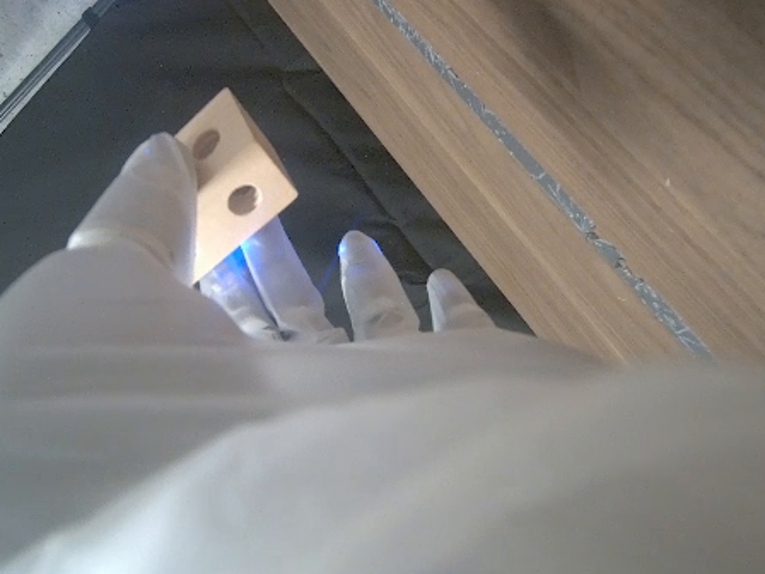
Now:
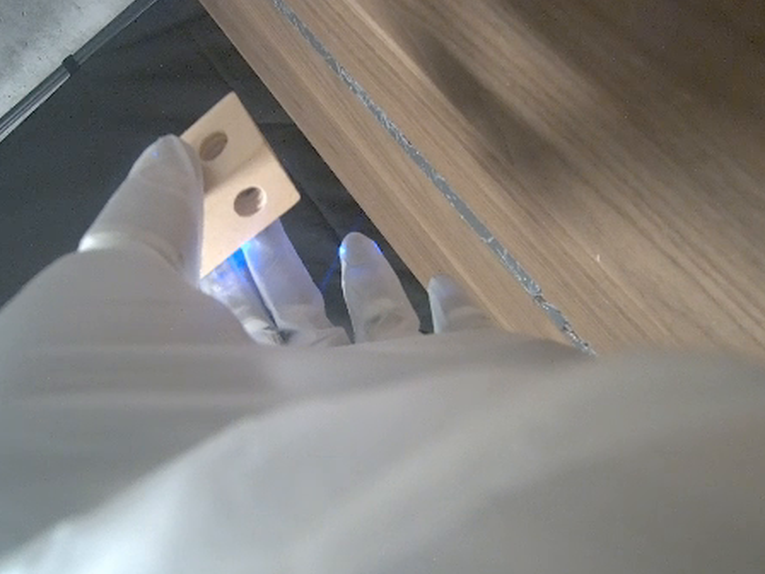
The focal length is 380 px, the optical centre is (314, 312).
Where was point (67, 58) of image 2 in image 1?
[86, 12]
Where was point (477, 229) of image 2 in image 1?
[527, 166]
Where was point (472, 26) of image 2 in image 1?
out of view
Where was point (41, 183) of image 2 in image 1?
[69, 144]
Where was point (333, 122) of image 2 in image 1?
[368, 62]
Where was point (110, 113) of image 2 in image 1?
[132, 68]
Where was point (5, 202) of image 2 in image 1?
[36, 165]
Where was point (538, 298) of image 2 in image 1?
[591, 234]
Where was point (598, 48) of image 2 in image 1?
out of view
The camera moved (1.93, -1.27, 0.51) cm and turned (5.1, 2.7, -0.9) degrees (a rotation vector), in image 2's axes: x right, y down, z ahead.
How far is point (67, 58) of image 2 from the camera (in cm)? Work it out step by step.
In image 1: (86, 12)
Lens distortion: small, but non-square pixels can throw off triangulation
Estimated depth ~ 74.4 cm
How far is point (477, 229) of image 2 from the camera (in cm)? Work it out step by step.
In image 1: (527, 166)
Lens distortion: small, but non-square pixels can throw off triangulation
Estimated depth ~ 27.7 cm
